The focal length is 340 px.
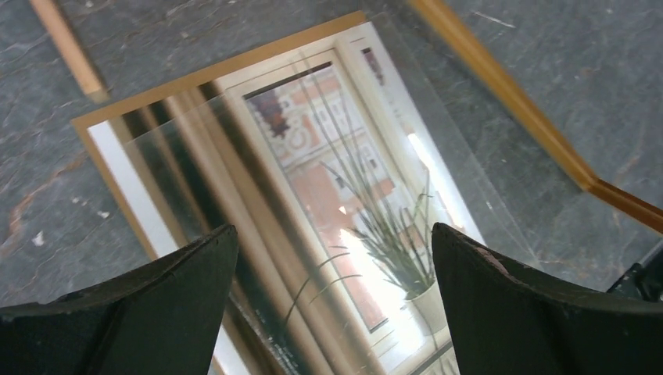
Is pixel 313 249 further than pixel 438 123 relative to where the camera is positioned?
No

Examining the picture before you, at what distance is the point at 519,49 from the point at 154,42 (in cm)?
43.7

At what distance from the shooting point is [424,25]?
0.40 meters

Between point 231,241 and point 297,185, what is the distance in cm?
19.1

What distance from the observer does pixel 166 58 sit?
309mm

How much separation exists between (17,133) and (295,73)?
0.24 m

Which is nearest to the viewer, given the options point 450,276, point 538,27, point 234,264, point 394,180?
point 450,276

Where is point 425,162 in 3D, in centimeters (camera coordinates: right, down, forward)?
(9.9, -3.0, 37.7)

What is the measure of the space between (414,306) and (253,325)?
16.4 cm

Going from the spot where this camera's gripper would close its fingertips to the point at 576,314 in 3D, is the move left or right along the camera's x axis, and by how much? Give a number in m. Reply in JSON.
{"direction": "right", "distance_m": 0.044}

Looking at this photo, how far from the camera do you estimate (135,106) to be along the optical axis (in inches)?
11.50

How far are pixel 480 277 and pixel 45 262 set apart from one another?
12.59 inches

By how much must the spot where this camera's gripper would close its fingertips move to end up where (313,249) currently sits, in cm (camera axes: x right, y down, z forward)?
(-2.1, 4.0, 17.7)

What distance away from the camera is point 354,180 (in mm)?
347

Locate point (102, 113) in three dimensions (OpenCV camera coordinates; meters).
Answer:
(-0.199, -0.064, 0.284)

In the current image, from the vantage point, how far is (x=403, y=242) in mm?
357

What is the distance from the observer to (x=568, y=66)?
473 mm

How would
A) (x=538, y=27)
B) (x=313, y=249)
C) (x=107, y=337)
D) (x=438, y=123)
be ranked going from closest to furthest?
(x=107, y=337)
(x=313, y=249)
(x=438, y=123)
(x=538, y=27)

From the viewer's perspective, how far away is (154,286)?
3.20 inches

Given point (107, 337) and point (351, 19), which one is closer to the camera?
point (107, 337)

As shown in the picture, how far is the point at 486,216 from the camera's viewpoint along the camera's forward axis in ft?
1.31

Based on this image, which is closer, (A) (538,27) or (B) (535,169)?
(B) (535,169)

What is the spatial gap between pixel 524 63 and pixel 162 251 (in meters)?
0.48

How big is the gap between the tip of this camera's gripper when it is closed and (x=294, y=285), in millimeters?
187

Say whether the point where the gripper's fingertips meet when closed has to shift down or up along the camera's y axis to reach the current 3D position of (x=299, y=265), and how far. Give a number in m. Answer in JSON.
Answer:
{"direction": "down", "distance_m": 0.054}

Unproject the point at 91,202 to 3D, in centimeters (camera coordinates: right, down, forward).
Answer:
(-20.4, 1.2, 27.8)

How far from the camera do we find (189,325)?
9.9 centimetres
